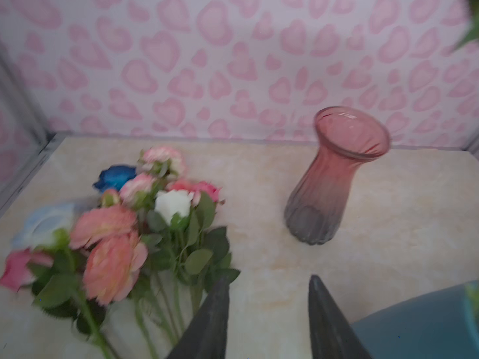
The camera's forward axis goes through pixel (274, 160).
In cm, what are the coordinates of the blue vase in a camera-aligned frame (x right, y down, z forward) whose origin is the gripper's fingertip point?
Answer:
(11.7, 6.2, 6.6)
